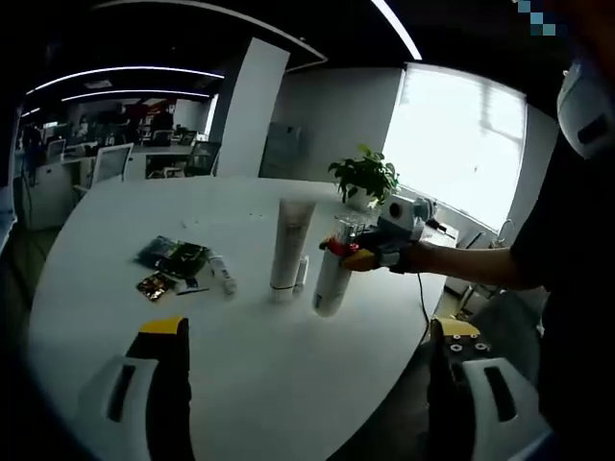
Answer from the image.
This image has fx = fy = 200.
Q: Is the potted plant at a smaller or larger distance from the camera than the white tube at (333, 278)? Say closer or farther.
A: Farther
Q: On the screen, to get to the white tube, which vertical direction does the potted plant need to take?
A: Down
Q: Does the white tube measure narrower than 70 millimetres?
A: Yes
